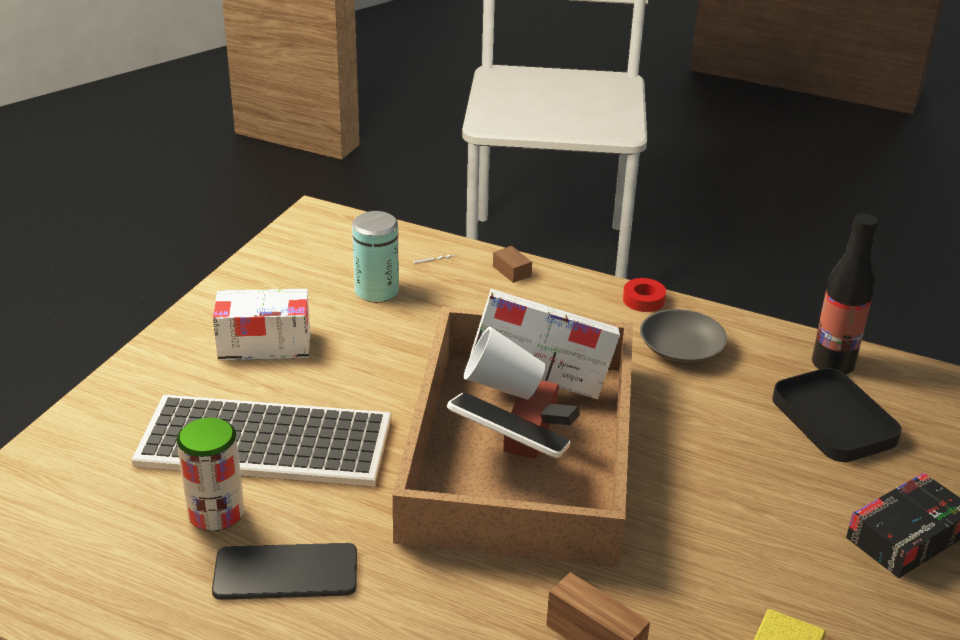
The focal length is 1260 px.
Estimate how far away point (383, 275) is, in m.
1.83
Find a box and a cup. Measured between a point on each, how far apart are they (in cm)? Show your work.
Box: at (554, 340), depth ~ 163.1 cm
Cup: at (504, 366), depth ~ 156.1 cm
Gap across the image ~ 7.3 cm
Depth gap = 163.1 - 156.1 = 7.0 cm
Total distance = sqrt(gap across the image**2 + depth gap**2) = sqrt(7.3**2 + 7.0**2) = 10.1 cm
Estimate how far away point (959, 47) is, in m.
4.69
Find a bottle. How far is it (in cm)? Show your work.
Position in the image: (847, 301)
Opposite edges: (827, 287), (871, 297)
Size in pixels = sqrt((871 - 827)**2 + (297 - 287)**2) = 45 px
Actual size ~ 5.8 cm
Depth = focal length * actual size / size in pixels = 1260 * 5.8 / 45 = 162.4 cm
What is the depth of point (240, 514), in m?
1.47
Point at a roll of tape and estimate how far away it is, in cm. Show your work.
Position in the image: (642, 300)
Opposite edges: (623, 295), (665, 295)
Size in pixels = 665 - 623 = 42 px
Actual size ~ 6.2 cm
Depth = focal length * actual size / size in pixels = 1260 * 6.2 / 42 = 186.0 cm
